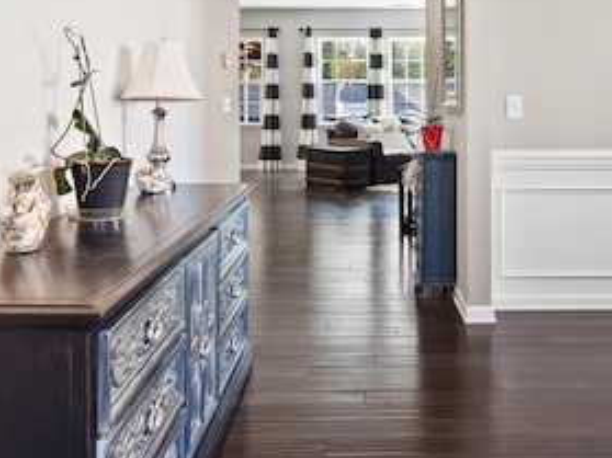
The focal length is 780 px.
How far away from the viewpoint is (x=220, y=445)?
2.70 metres

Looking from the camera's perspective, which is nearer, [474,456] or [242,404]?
[474,456]

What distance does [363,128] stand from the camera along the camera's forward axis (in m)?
11.5

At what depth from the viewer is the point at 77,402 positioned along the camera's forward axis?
1460mm

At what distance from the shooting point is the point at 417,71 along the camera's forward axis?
40.9 ft

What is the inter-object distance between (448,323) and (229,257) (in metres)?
1.66

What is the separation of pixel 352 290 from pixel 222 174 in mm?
1294

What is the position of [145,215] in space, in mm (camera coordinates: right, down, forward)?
(-500, -50, 2518)

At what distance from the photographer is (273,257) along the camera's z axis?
588 centimetres

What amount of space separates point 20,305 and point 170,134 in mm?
2535

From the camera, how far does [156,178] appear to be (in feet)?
10.2

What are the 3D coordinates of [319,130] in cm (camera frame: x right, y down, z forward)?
(23, -163, 1267)

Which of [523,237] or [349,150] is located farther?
[349,150]

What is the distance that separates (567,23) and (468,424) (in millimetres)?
2392

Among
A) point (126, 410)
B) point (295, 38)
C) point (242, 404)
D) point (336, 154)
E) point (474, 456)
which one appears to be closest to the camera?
point (126, 410)

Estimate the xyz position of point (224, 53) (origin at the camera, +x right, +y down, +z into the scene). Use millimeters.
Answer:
(-563, -1231, 5377)

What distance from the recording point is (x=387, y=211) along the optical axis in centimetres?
832

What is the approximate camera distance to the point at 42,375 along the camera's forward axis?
1450 mm

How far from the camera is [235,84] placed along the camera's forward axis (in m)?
5.90

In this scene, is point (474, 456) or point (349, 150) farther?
point (349, 150)

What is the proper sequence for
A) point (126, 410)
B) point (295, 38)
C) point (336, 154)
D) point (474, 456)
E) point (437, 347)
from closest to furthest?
point (126, 410) → point (474, 456) → point (437, 347) → point (336, 154) → point (295, 38)

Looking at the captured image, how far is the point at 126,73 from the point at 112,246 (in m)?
1.36

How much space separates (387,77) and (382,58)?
0.33 meters
